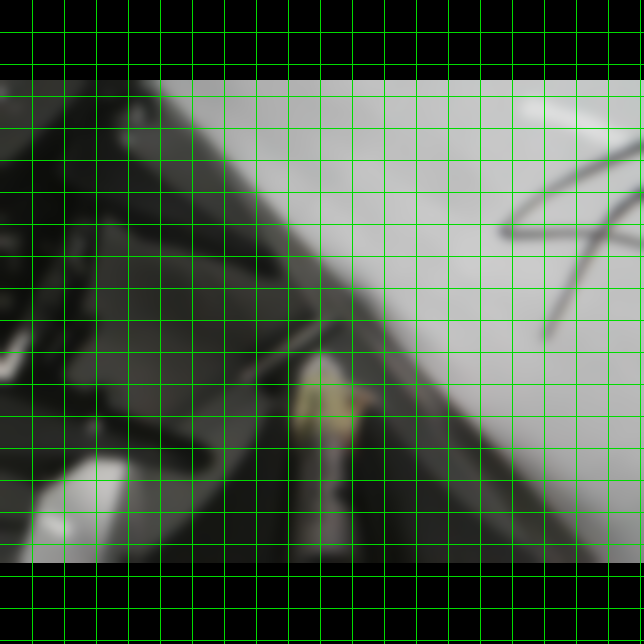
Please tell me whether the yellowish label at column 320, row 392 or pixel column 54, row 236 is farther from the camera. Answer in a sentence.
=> Looking at the yellowish label at column 320, row 392 and pixel column 54, row 236, the one further back is pixel column 54, row 236.
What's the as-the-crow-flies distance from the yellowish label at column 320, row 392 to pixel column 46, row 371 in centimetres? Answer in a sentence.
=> The distance of the yellowish label at column 320, row 392 from pixel column 46, row 371 is about 11.3 cm.
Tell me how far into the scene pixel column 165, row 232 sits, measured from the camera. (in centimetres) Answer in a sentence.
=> Measured from the camera, pixel column 165, row 232 is 17.6 cm away.
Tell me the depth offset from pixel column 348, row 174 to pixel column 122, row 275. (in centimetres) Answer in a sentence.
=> The difference in camera distance, pixel column 122, row 275 minus pixel column 348, row 174, is 73.6 cm.
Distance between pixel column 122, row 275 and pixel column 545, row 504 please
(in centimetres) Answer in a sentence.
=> Going straight from pixel column 122, row 275 to pixel column 545, row 504 covers 101.4 cm.
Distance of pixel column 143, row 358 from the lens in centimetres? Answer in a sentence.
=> The depth of pixel column 143, row 358 is 125.4 cm.
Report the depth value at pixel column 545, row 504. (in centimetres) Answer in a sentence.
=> Pixel column 545, row 504 is at a depth of 23.2 cm.
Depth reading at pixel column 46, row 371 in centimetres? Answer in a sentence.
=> Measured from the camera, pixel column 46, row 371 is 17.9 cm away.
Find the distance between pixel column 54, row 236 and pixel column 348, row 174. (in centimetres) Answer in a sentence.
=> The distance from pixel column 54, row 236 to pixel column 348, row 174 is 20.1 cm.
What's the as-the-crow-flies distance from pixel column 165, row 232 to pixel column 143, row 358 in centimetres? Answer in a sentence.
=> As the crow flies, pixel column 165, row 232 to pixel column 143, row 358 is 116.1 cm.
